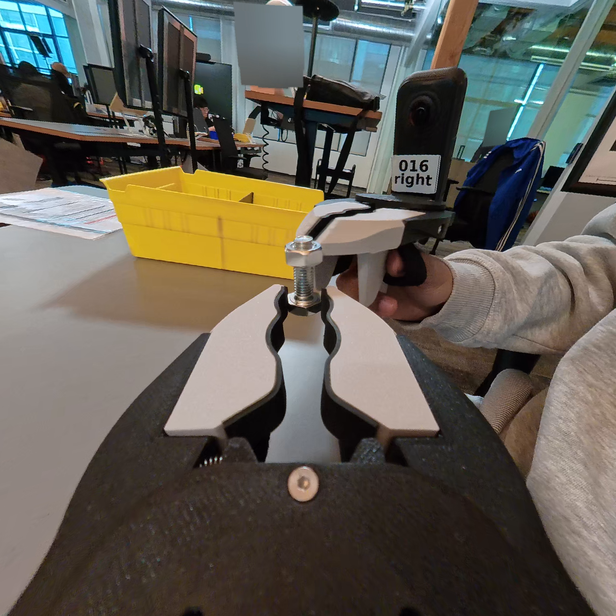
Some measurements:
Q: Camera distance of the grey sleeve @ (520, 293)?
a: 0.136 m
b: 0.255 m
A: b
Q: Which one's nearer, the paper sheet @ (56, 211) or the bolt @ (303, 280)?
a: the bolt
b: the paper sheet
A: a
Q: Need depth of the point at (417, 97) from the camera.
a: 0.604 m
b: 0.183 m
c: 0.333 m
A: b
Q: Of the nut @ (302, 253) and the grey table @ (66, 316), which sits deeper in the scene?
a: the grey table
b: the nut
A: a
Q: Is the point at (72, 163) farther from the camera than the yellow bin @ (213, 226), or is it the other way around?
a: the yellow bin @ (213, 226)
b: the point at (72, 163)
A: b
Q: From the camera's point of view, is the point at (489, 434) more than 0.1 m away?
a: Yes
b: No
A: b
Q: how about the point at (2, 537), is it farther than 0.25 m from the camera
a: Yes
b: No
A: b
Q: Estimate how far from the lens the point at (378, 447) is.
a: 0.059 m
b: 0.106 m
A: a
